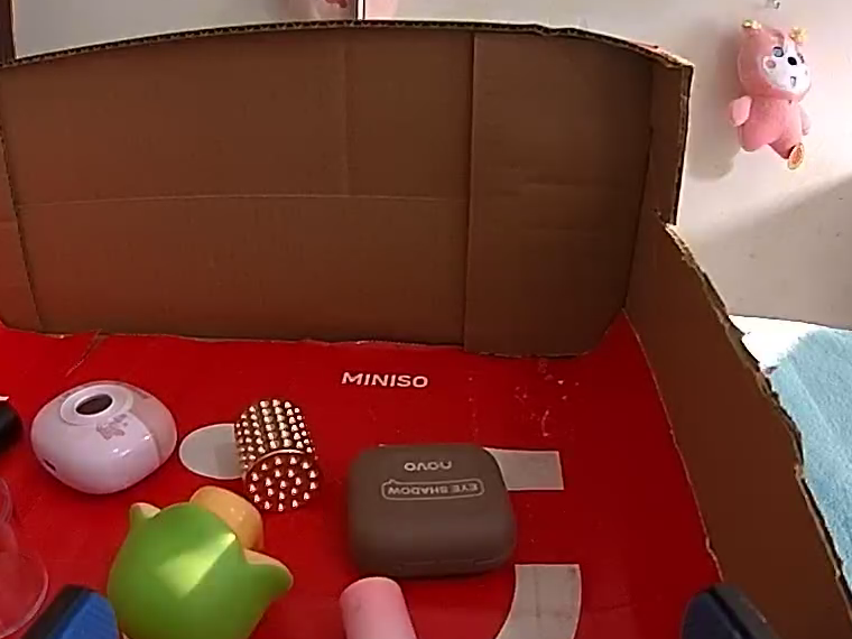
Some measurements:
how long the gold studded cylinder seen at column 279, row 463 in real life 3.7 cm
how wide the brown compact seen at column 428, row 508 is? 4.7 cm
For my lab report, what is the width of the gold studded cylinder seen at column 279, row 463? 2.4 cm
At what distance from the camera does the brown compact seen at column 428, row 508 appear? 19.4 cm
Compare the depth of the green toy seen at column 192, row 589 and the gold studded cylinder seen at column 279, row 463; which is closer to the camera? the green toy
